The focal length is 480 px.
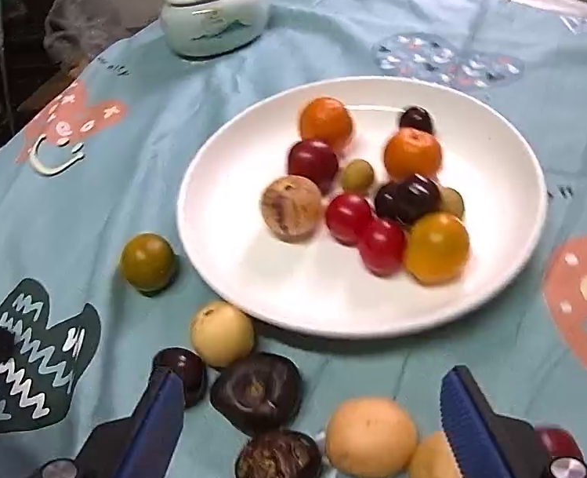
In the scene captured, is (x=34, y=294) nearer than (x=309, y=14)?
Yes

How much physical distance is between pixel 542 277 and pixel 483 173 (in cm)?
9.7

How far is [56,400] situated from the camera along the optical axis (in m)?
0.27

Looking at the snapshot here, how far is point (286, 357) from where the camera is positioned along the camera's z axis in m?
0.28

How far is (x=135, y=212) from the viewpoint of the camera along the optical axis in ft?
1.24

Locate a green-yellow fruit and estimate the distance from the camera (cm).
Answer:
[149, 261], 31.2 cm

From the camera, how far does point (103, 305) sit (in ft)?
1.05

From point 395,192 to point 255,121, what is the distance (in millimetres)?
157

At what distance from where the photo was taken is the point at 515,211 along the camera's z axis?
0.30 metres

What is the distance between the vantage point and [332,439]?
0.22 m

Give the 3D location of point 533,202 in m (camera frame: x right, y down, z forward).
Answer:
(0.156, -0.024, 0.288)

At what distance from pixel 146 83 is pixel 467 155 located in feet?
1.25

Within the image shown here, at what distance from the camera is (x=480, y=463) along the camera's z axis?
8.4 cm

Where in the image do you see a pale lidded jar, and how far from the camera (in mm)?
(215, 13), 517 mm

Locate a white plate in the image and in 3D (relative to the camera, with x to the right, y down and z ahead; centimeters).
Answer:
(509,242), at (13.7, 0.2, 28.4)

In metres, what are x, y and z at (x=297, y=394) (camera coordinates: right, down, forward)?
(0.002, 0.082, 0.248)

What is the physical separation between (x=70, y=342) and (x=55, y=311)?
0.04 metres

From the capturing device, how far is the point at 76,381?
0.28 meters

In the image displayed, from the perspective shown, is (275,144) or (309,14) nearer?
(275,144)

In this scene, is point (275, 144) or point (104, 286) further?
point (275, 144)
